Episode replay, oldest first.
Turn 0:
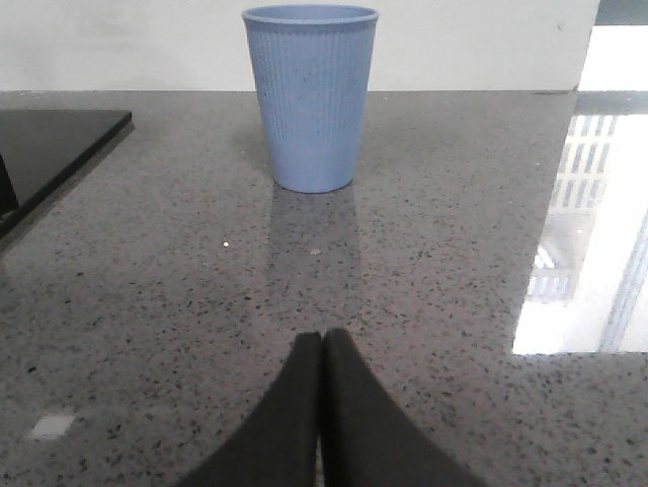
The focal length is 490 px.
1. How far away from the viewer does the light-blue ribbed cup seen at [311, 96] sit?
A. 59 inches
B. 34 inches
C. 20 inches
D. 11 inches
D
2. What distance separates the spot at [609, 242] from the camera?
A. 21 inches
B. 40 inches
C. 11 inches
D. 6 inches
C
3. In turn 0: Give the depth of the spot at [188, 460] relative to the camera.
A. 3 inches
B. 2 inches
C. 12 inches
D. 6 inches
D
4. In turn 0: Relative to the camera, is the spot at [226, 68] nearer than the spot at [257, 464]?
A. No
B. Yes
A
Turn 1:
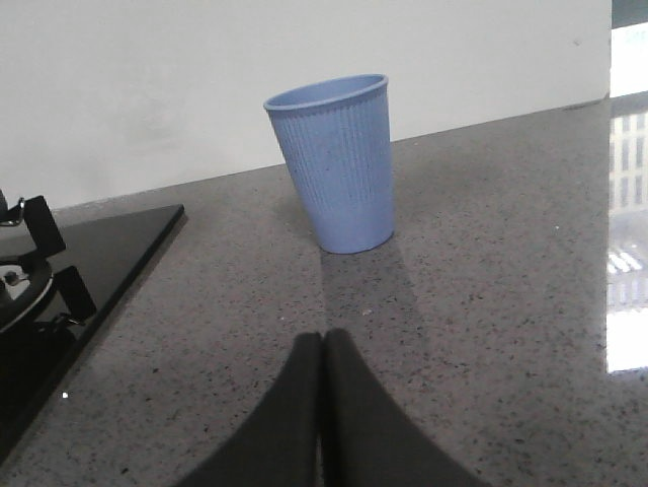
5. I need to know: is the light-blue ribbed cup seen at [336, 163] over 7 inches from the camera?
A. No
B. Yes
B
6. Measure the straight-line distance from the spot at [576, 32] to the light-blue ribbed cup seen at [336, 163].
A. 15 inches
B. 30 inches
A
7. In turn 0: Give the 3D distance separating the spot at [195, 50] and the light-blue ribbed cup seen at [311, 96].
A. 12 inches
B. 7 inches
A
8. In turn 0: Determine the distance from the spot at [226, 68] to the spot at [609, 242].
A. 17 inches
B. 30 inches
A
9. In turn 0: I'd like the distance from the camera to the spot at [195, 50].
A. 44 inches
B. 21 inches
B
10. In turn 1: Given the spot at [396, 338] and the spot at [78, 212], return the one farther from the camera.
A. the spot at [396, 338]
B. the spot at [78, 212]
B
